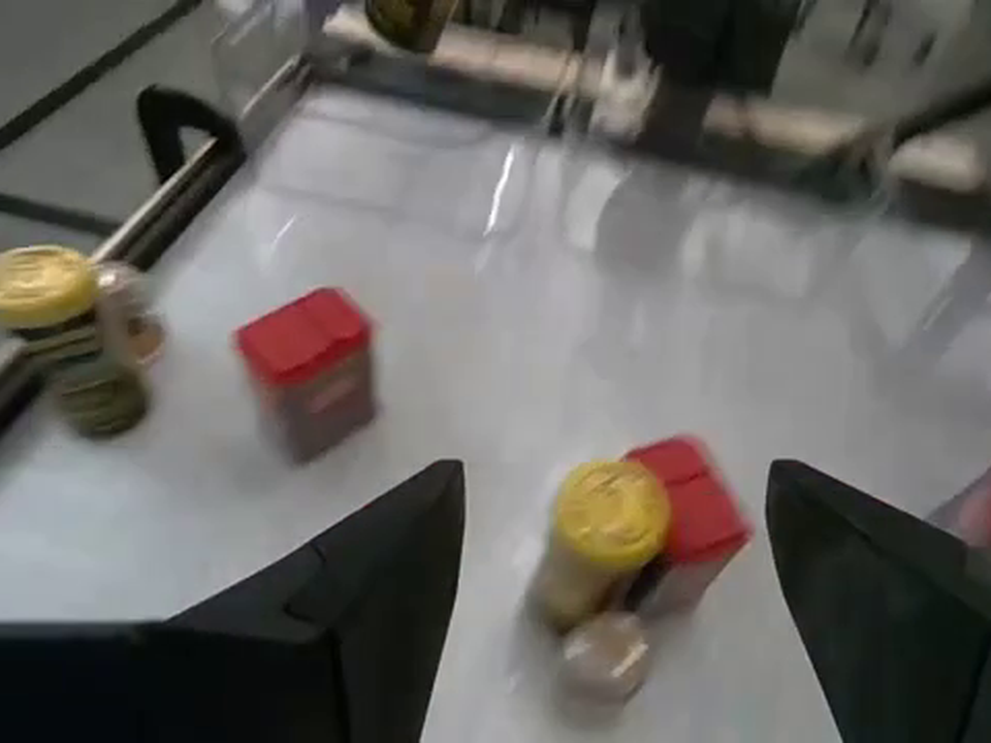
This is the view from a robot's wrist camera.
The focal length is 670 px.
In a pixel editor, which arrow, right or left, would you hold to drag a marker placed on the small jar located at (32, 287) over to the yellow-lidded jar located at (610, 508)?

Right.

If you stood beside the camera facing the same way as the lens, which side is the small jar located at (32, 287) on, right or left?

Left.

